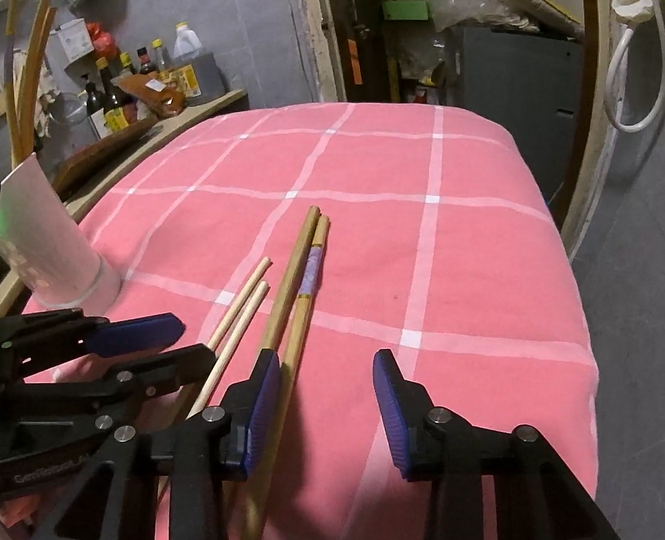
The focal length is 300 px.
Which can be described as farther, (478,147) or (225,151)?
(225,151)

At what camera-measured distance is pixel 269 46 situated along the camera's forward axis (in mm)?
595

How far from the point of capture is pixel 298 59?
0.613 metres

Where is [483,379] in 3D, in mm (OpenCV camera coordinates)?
(67, 47, 115)

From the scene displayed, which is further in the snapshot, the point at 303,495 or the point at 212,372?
the point at 212,372

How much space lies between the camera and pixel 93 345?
11.9cm

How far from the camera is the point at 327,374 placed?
0.427 ft

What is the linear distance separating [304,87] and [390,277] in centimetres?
69.9

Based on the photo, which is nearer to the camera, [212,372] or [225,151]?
[212,372]

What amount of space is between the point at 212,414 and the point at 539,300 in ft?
0.524

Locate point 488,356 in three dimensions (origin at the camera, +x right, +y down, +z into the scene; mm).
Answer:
(72, 39, 122)

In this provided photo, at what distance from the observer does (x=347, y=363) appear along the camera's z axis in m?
0.133

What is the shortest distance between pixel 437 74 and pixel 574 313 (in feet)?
5.278

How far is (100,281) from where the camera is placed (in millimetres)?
182

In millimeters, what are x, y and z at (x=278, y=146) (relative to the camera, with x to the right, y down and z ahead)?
(-54, -126, 288)

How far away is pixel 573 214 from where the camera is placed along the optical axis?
2.204 feet

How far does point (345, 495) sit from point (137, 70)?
1105mm

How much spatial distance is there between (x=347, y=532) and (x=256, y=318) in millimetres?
114

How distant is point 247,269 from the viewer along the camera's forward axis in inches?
7.23

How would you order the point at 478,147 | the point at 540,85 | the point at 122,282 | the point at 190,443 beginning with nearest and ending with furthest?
the point at 190,443 → the point at 122,282 → the point at 478,147 → the point at 540,85

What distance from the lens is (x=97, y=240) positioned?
0.815ft

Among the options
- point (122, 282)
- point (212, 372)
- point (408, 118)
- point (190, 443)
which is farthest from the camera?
point (408, 118)

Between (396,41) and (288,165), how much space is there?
179.2cm
